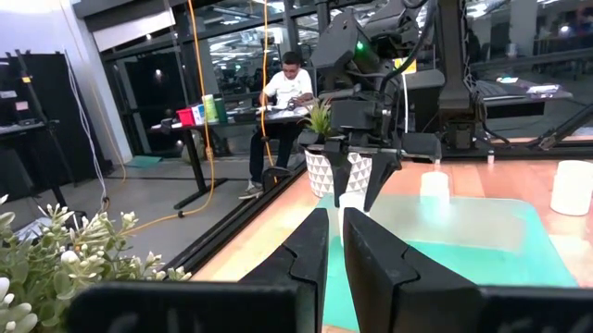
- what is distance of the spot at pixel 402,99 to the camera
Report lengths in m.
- Around 1.011 m.
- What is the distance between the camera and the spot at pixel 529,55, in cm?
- The spot at pixel 529,55 sits about 284.7 cm away.
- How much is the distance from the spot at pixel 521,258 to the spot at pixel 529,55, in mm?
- Around 3395 mm, point to point.
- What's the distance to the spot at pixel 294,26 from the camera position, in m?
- The depth is 3.309 m.
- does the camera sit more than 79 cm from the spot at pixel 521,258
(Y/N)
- N
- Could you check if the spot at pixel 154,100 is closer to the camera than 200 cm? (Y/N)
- N
